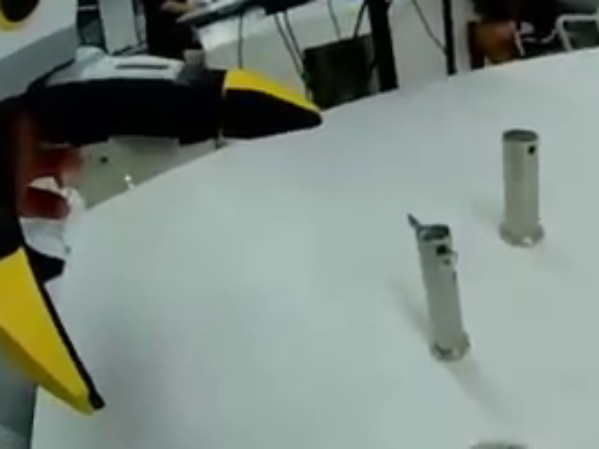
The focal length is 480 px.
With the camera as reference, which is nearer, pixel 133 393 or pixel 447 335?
pixel 447 335

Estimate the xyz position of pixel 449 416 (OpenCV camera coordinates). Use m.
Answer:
(0.056, 0.076, 0.169)

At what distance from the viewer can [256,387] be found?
0.216m

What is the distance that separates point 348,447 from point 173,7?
11.066ft

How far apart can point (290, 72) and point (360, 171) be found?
5.571 feet

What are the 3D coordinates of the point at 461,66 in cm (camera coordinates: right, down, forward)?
(69.9, -74.4, 202.1)

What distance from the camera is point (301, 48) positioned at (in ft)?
6.407

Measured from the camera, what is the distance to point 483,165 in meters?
0.346

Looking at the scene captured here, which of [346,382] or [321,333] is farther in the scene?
[321,333]

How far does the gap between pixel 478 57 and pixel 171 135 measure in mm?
2164

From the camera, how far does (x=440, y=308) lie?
0.598 ft

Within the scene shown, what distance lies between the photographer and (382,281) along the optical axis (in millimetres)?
256

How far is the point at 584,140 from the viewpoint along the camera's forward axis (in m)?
0.346

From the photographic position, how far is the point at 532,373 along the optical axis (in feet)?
0.565

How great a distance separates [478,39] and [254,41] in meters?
1.001

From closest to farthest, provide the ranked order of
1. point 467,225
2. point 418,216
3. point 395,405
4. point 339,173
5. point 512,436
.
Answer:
point 512,436
point 395,405
point 467,225
point 418,216
point 339,173

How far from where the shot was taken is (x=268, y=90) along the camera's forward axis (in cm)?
20.3

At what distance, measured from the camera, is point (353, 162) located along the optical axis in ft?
1.338

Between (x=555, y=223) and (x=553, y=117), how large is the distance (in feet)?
0.645

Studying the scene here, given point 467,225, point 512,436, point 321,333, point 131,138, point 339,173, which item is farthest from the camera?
point 339,173

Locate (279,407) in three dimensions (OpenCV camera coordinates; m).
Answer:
(-0.013, 0.079, 0.202)

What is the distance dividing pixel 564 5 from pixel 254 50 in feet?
5.052

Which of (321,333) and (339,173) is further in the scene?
(339,173)
